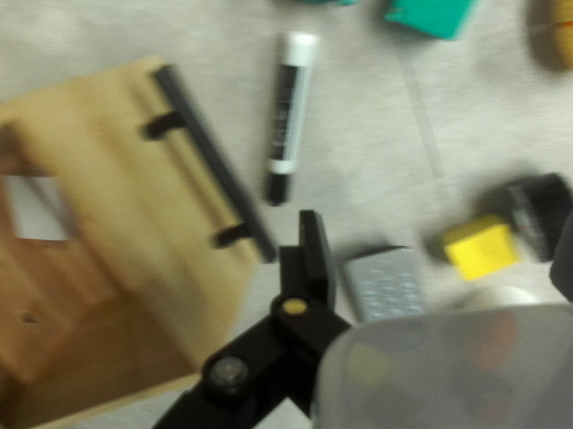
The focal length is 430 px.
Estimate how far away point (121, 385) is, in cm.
24.0
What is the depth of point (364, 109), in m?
0.294
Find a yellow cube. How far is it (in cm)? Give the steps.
Position in the image: (479, 248)
Opposite edges: (470, 222), (490, 272)
Size in the image = √((490 − 470)² + (272 − 222)²) = 54 px
Actual size ≈ 3.8 cm
Distance from the camera = focal length × actual size ÷ size in the image = 430 × 3.8 ÷ 54 = 30.3 cm
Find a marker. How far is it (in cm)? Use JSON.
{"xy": [301, 42], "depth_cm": 26.4}
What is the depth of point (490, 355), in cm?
7.7
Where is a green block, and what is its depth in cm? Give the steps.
Position in the image: (434, 17)
Opposite edges: (386, 19), (464, 19)
Size in the image = 464 − 386 = 78 px
Actual size ≈ 4.1 cm
Distance from the camera = focal length × actual size ÷ size in the image = 430 × 4.1 ÷ 78 = 22.6 cm
